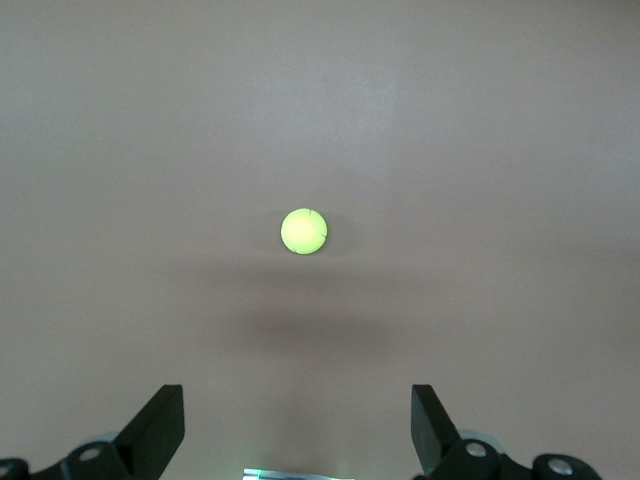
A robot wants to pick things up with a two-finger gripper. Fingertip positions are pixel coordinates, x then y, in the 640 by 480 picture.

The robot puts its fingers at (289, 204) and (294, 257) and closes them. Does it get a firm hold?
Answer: Yes

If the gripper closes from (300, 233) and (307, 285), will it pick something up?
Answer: No

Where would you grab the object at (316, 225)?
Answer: [[278, 219], [330, 241]]

